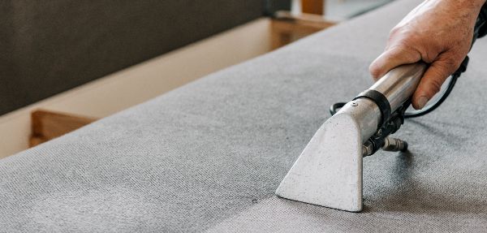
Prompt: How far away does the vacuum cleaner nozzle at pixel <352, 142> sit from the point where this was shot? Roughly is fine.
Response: about 1.3 metres

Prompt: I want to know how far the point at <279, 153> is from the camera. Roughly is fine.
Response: about 1.4 metres

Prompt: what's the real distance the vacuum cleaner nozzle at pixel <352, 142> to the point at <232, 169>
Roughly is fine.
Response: about 0.2 metres

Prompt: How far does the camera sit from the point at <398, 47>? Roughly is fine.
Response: about 1.4 metres

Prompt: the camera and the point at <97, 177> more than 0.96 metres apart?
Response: yes

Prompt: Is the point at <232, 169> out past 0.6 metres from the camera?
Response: yes

